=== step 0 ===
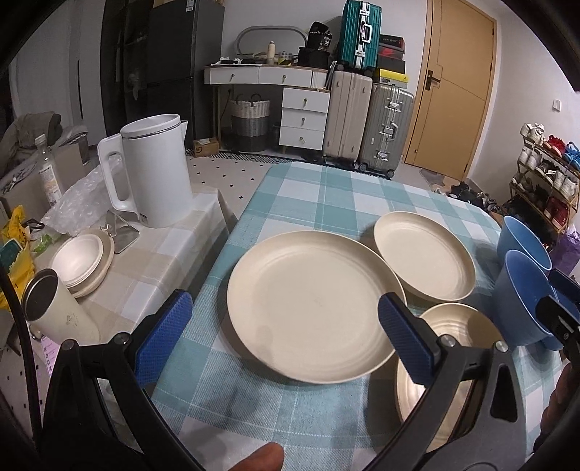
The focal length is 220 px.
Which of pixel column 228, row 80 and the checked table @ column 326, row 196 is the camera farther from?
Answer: Pixel column 228, row 80
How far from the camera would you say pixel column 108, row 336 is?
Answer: 26.4 centimeters
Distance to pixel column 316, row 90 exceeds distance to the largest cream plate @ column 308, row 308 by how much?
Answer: 135.9 centimeters
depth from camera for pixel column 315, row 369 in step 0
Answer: 20.1 centimeters
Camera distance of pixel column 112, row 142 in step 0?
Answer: 35.5 centimeters
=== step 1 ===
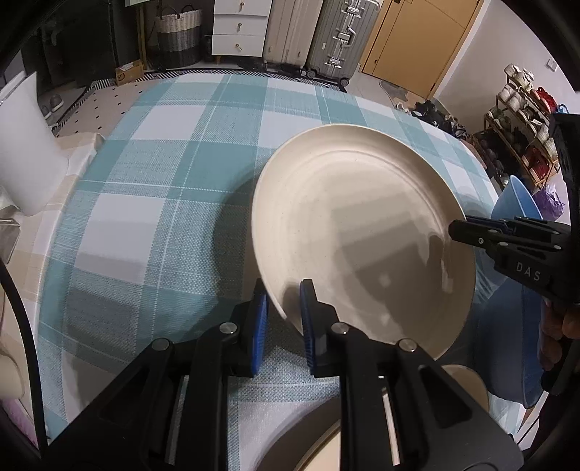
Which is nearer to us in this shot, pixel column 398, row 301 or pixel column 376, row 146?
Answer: Pixel column 398, row 301
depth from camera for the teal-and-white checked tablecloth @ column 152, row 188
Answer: 19.6 centimeters
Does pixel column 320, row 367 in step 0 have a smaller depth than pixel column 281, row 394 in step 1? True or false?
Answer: False
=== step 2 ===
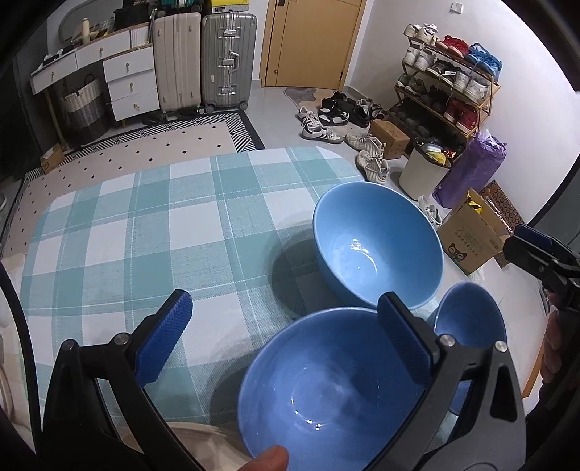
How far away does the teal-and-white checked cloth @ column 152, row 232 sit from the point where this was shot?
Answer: 32.4 centimeters
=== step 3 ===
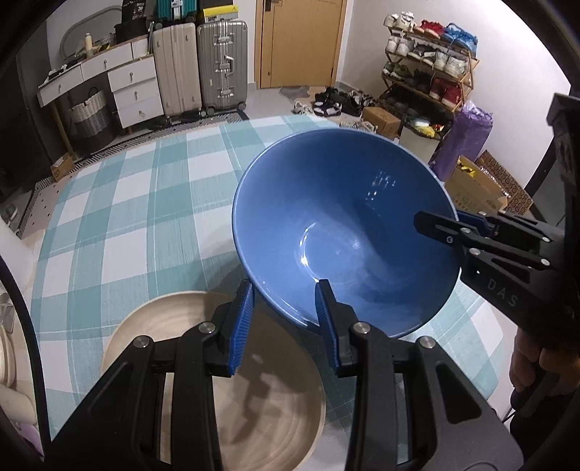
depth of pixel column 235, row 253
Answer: 31.3 centimeters
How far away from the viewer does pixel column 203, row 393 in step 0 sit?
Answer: 16.9 centimeters
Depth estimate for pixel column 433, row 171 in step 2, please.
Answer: 111.5 centimeters
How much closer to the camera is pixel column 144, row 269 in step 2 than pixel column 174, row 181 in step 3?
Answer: 11.8 centimeters
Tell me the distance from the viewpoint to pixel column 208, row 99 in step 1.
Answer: 28.4 centimeters
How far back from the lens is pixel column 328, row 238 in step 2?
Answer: 31.3 centimeters
